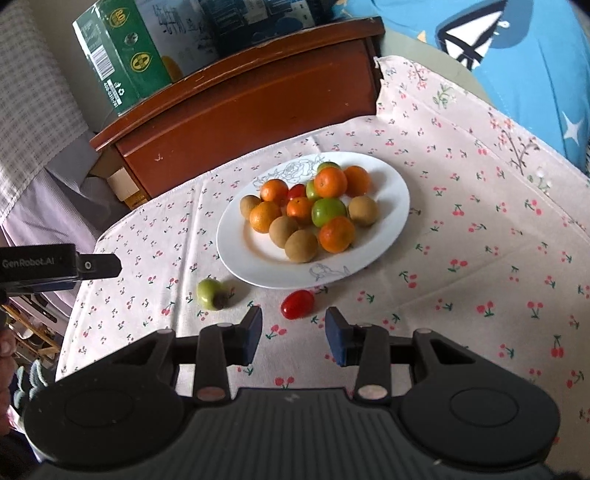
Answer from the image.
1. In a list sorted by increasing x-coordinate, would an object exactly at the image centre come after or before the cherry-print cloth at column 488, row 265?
before
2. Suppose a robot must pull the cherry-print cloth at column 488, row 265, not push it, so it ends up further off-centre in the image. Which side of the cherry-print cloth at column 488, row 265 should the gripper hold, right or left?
right
